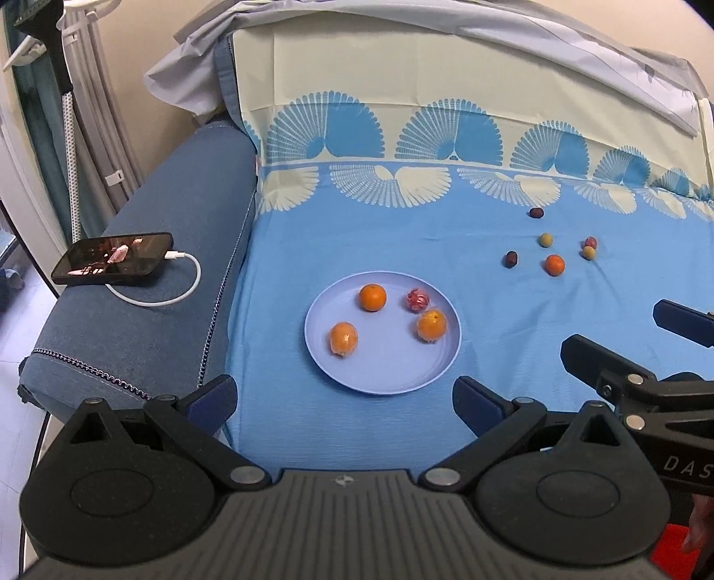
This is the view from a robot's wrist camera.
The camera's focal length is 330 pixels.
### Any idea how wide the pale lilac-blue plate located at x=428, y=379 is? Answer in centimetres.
Best guess: 20.0cm.

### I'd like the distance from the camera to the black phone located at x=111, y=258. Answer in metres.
It's roughly 0.305m from the lens.

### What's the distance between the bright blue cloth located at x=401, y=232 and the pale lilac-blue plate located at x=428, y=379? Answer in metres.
Best guess: 0.302m.

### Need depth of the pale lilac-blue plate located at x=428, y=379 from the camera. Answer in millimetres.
Depth: 376mm.

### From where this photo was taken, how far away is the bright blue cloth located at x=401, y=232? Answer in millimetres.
It's roughly 589mm from the lens.

